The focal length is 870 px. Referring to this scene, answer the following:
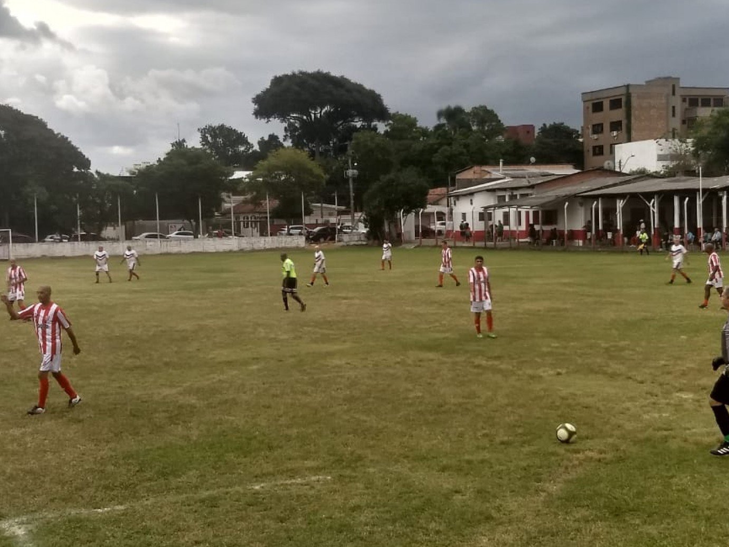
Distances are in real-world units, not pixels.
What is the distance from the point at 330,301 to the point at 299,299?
89.3 inches

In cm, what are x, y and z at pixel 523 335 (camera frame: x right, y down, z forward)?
(337, 132, 1843)

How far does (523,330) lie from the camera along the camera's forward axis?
1914 centimetres

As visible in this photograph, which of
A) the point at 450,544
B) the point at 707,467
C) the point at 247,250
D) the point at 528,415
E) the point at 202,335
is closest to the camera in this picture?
the point at 450,544

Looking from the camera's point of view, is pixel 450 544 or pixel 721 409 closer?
pixel 450 544

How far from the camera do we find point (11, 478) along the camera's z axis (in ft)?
29.8

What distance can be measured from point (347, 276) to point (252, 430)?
27.6 m

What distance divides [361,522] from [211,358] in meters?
9.34

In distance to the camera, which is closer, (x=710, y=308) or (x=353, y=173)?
(x=710, y=308)

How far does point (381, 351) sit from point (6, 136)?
67.4 metres

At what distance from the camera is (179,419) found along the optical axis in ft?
38.0

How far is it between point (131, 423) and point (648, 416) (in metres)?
6.74

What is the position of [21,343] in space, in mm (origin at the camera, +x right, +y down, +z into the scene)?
(-7509, 1545, 18997)

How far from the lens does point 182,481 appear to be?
8.88 m

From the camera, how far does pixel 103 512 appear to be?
26.2 feet

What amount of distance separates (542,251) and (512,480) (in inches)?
1982

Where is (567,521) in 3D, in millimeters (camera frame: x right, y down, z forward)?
(1759, 2151, 7527)

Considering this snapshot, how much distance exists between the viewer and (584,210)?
61.8m

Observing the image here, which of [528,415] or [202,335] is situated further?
[202,335]

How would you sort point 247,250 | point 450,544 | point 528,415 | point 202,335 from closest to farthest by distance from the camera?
point 450,544 < point 528,415 < point 202,335 < point 247,250

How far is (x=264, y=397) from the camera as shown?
12.8 meters

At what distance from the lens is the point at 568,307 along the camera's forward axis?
23.5 meters

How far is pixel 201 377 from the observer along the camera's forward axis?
14.5 m
